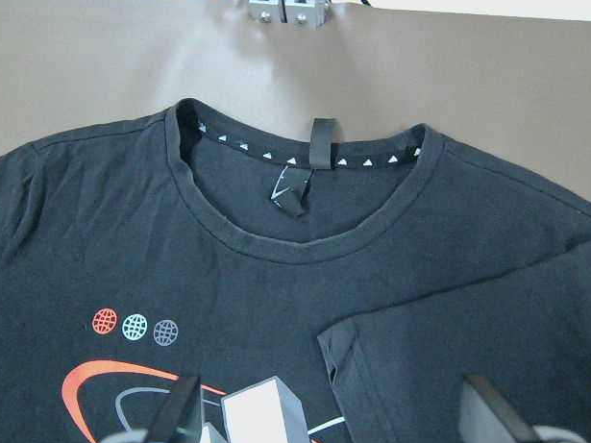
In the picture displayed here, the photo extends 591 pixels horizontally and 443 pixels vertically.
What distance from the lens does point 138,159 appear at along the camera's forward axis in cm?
35.7

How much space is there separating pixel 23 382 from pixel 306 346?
195 mm

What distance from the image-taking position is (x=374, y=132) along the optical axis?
356 mm

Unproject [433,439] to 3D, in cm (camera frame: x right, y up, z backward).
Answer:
(8.2, -12.9, -26.2)

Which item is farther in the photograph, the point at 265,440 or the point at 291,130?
the point at 291,130

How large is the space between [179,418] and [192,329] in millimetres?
198

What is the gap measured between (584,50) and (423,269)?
0.230 metres

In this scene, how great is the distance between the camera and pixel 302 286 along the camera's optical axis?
12.15 inches

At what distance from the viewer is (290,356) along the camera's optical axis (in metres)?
0.293

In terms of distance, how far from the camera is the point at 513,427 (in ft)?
0.359

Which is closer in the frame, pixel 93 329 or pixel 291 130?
pixel 93 329

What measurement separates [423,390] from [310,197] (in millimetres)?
153

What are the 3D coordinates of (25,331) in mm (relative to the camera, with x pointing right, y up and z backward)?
(-193, -78, -316)

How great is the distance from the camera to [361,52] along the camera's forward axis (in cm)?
38.6

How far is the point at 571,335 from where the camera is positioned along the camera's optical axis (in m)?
0.277

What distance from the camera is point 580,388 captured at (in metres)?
0.265

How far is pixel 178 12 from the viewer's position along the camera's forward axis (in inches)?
16.75

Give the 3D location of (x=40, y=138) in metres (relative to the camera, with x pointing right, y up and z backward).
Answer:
(-0.211, 0.069, -0.368)

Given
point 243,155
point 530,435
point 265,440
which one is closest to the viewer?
point 530,435

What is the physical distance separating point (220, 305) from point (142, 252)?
2.90 inches

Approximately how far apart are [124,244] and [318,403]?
181 mm

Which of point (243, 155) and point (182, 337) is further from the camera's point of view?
point (243, 155)

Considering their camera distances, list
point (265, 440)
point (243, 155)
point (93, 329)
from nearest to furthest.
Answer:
point (265, 440) → point (93, 329) → point (243, 155)
